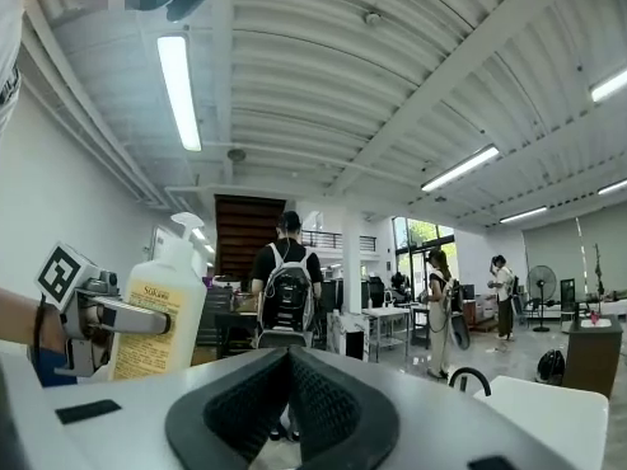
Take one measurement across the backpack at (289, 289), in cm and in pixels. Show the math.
True size ≈ 28.9 cm
Edges: (266, 286), (311, 293)
Size in the image = √((311 − 266)² + (293 − 286)²) = 46 px
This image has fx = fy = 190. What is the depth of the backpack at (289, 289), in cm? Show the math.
Depth = focal length × true size ÷ size in the image = 190 × 28.9 ÷ 46 = 119.4 cm
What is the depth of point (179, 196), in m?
2.906
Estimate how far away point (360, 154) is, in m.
2.272
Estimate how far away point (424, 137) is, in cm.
184.1
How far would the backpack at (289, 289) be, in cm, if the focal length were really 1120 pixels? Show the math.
Depth = focal length × true size ÷ size in the image = 1120 × 28.9 ÷ 46 = 703.7 cm
